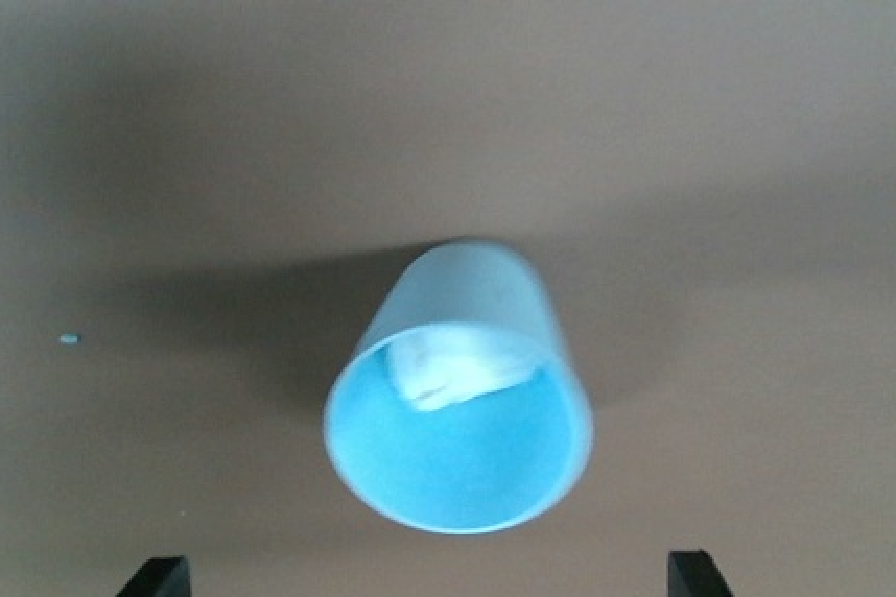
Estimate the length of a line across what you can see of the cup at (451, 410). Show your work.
True span ≈ 9.0 cm
Endpoints: (401, 278), (496, 528)
Span in the image = √((496 − 401)² + (528 − 278)²) = 267 px
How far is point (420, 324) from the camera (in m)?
0.240
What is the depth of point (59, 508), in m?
0.369
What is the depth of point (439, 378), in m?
0.307
